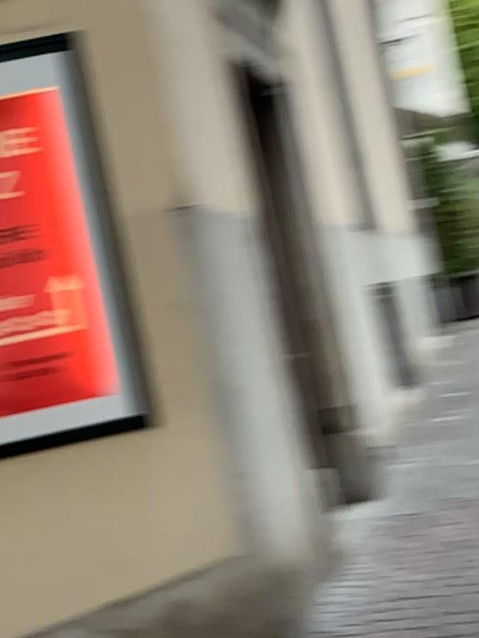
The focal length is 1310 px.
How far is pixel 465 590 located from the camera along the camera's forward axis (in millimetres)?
5105

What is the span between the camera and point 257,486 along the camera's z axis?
189 inches

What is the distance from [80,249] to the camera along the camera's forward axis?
466cm

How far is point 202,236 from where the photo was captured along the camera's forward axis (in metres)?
4.69

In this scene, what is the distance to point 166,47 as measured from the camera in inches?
185

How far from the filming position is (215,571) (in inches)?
185
